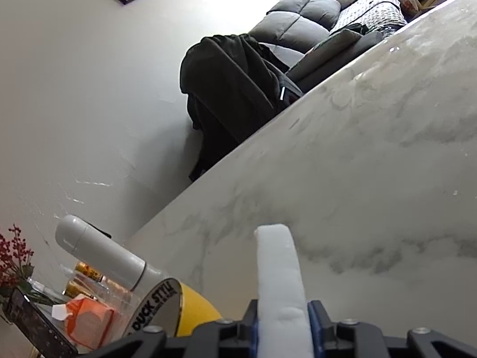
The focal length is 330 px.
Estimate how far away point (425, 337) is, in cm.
8.1
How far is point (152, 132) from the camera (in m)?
1.24
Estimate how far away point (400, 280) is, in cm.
16.6
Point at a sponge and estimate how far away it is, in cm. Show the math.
Position in the image: (284, 308)
Edge pixels: (257, 311), (307, 310)
Size in pixels = sqrt((307 - 257)^2 + (311 - 310)^2) = 50 px
Actual size: about 1.6 cm
Distance = focal length * actual size / size in pixels = 330 * 1.6 / 50 = 10.6 cm
